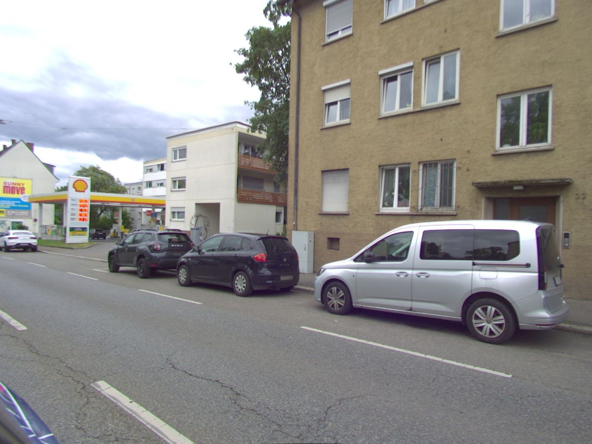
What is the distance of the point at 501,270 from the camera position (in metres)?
5.12

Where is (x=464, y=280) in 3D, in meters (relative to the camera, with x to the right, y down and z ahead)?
(2.51, 0.85, 5.40)

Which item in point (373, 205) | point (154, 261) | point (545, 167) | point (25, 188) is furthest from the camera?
point (25, 188)

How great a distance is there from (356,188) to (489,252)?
6.65 m

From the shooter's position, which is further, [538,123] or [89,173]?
[89,173]

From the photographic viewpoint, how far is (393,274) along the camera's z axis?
622cm

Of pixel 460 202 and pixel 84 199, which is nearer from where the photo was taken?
pixel 460 202

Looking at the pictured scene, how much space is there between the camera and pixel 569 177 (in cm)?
752

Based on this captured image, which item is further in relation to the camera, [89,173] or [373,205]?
[89,173]

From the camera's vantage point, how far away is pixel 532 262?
16.1 feet

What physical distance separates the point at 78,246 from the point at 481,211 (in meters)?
33.0

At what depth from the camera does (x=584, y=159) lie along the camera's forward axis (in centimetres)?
768

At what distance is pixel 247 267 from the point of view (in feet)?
29.3

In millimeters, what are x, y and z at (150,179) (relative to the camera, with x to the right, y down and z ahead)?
(-25814, -7323, 66509)

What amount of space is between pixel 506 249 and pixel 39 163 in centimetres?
8002

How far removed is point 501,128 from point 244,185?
24516mm

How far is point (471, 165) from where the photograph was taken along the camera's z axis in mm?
9265

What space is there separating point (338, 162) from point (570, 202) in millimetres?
6477

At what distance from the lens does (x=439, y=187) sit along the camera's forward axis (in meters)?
10.0

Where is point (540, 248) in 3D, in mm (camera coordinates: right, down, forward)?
(3315, 353, 4900)

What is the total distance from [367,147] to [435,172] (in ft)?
7.51

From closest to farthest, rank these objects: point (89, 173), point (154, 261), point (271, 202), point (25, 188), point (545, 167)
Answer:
1. point (545, 167)
2. point (154, 261)
3. point (271, 202)
4. point (25, 188)
5. point (89, 173)

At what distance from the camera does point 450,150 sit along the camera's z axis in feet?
31.6
